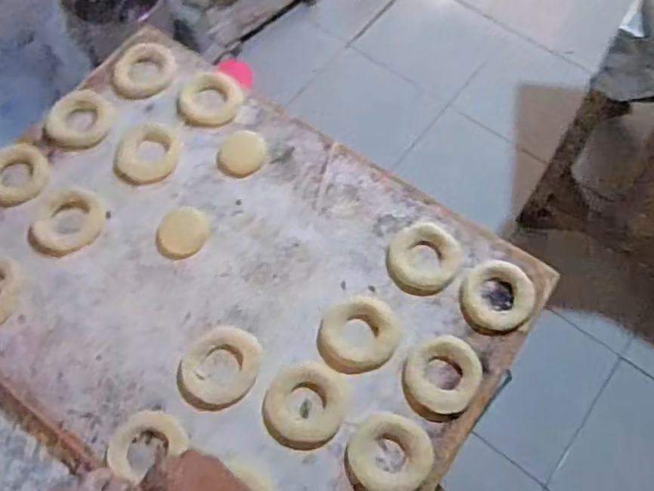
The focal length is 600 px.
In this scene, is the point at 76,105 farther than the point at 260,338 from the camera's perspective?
Yes

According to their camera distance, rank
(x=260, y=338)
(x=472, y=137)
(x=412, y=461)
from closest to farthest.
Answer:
(x=412, y=461), (x=260, y=338), (x=472, y=137)

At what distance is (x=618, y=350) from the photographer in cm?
148.3

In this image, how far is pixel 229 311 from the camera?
2.018ft

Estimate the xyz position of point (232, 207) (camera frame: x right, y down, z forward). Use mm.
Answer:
(-105, -42, 668)

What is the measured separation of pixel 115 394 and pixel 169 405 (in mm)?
56

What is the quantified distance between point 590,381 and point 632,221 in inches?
16.18

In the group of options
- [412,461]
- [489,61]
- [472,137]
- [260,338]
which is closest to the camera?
[412,461]

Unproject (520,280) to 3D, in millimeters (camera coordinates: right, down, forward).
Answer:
(195, 35, 605)

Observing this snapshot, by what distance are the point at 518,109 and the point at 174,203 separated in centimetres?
145.9

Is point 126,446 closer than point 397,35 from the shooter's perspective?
Yes

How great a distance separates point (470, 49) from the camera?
6.616 feet

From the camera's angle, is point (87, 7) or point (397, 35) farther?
point (397, 35)

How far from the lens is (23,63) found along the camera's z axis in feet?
5.756

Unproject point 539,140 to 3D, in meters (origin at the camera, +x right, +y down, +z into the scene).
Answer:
(0.640, -0.317, 1.806)

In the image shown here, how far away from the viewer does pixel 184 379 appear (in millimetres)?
582

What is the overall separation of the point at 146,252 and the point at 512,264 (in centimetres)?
38.4

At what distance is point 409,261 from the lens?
2.053ft

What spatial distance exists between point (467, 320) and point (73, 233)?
0.429 m

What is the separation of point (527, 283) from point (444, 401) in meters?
0.146

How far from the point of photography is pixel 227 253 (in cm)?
64.3

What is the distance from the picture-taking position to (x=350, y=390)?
1.876ft

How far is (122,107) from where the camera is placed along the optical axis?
2.348 feet
